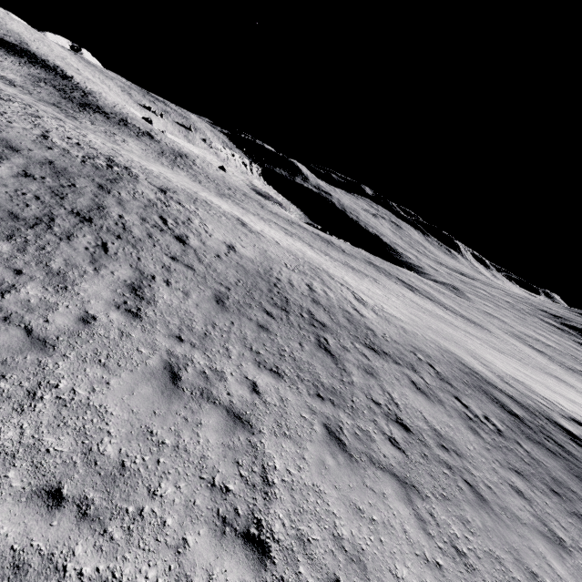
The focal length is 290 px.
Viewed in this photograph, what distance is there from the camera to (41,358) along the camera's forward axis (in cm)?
532

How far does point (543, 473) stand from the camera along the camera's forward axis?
32.2 ft

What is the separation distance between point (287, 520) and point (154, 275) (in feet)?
26.0

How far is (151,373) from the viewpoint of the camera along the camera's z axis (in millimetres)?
6155

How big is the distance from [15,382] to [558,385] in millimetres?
37897

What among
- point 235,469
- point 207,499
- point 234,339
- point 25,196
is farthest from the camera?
point 25,196

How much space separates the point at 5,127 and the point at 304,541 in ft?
73.2

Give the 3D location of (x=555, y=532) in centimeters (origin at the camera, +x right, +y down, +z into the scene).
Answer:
(676, 617, 748)

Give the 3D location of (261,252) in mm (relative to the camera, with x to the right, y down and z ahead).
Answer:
(-1797, -2362, 17946)

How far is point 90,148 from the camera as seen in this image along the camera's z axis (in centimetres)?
2049

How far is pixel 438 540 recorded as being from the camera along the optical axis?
5.72 metres

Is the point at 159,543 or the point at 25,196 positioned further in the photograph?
the point at 25,196

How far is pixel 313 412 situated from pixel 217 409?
101 inches

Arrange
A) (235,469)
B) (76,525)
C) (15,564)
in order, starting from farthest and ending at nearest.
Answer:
(235,469), (76,525), (15,564)

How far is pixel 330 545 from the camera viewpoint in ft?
15.5

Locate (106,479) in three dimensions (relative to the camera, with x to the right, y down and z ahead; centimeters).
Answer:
(-261, 266, 412)

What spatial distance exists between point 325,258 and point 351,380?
1081 inches

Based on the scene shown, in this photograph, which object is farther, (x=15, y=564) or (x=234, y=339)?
(x=234, y=339)

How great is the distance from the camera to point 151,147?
189 feet

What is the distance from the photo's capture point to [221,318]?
367 inches

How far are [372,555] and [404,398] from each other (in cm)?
583

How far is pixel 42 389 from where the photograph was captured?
190 inches

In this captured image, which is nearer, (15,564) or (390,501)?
(15,564)
